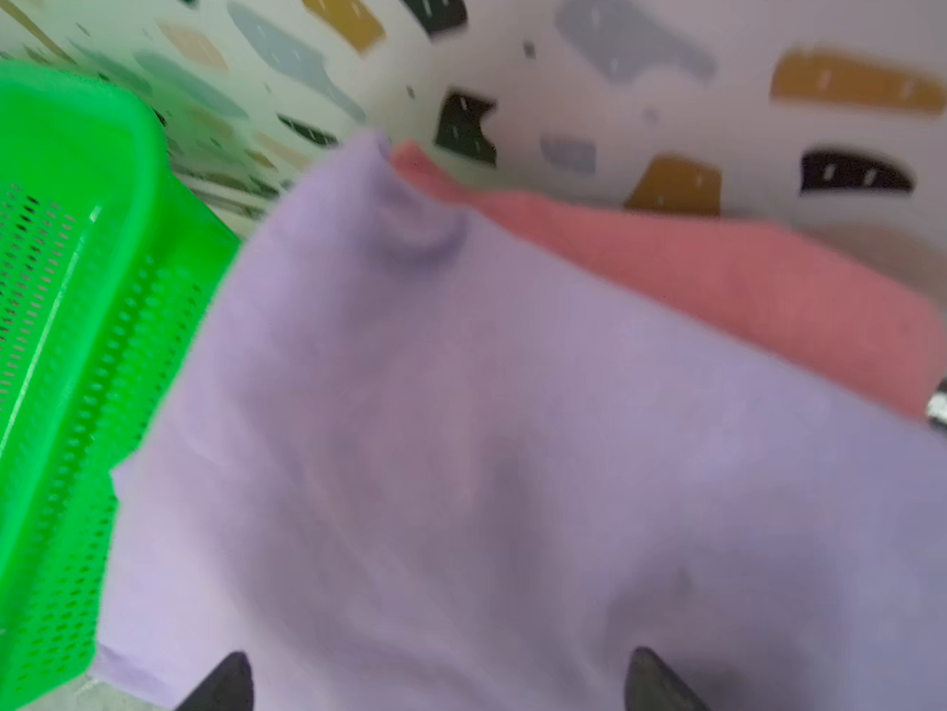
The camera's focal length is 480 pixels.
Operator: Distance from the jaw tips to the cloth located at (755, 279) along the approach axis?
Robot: 2.7 inches.
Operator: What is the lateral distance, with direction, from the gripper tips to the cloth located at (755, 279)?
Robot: 3.5 inches right to line up with the cloth located at (755, 279).
